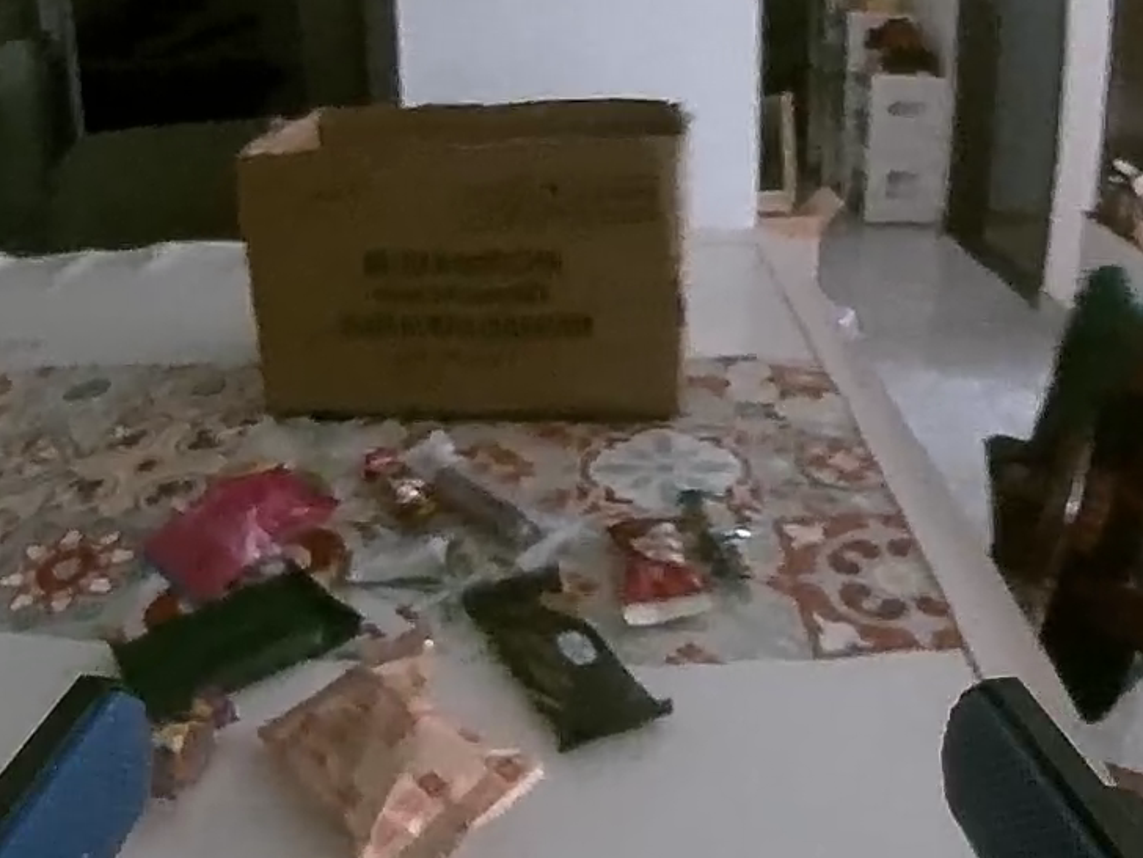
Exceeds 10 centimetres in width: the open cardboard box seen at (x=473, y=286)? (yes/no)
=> yes
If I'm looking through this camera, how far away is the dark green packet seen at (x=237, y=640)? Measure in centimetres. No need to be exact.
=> 34 centimetres
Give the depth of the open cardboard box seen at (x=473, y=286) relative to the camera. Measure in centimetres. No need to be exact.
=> 49 centimetres
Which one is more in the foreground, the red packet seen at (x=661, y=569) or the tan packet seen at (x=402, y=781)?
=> the tan packet
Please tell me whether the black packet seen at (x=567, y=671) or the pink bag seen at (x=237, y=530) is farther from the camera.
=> the pink bag
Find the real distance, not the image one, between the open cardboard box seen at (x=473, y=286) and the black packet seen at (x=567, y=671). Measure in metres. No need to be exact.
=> 0.23 metres
